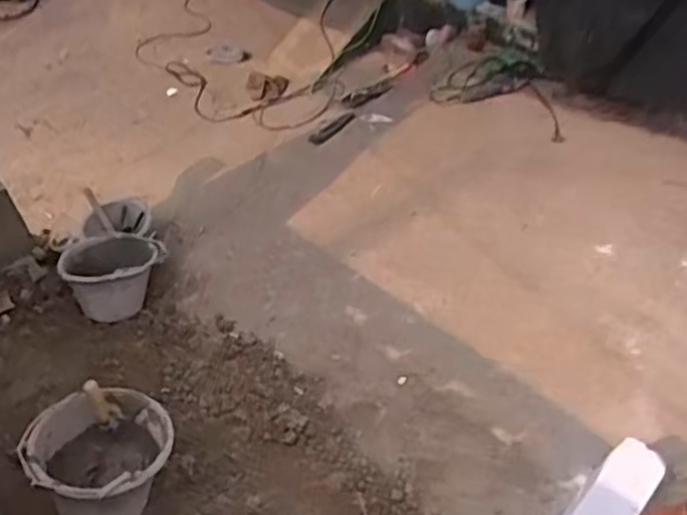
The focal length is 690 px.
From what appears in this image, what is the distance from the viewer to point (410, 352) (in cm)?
185.0

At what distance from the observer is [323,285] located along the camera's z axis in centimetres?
196.0

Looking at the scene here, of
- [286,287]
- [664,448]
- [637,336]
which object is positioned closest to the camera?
[664,448]

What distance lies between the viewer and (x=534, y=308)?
1.836 metres

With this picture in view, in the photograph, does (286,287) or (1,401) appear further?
(286,287)

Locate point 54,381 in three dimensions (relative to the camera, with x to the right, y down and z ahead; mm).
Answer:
(-755, 326, 1744)

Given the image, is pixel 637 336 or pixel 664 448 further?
pixel 637 336

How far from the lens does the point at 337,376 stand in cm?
185.1

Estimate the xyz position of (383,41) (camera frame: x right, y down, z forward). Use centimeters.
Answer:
(13.1, -73.1, 234.1)

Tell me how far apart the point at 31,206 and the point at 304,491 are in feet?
4.426

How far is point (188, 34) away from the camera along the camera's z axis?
8.255ft

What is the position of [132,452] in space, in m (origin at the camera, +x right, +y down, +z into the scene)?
(-0.467, 0.430, 1.484)

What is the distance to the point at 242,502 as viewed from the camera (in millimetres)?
1534

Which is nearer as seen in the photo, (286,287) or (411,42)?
(286,287)

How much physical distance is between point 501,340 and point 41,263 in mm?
1312

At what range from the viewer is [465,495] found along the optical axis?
5.369 feet

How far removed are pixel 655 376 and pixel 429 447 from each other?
55.9 cm

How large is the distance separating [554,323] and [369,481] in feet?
2.035

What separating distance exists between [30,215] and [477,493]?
1.607m

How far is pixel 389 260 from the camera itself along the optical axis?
6.486 ft

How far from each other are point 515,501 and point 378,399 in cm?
40.3

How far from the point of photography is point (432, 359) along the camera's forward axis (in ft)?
5.994

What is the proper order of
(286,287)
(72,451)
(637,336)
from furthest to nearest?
(286,287)
(637,336)
(72,451)
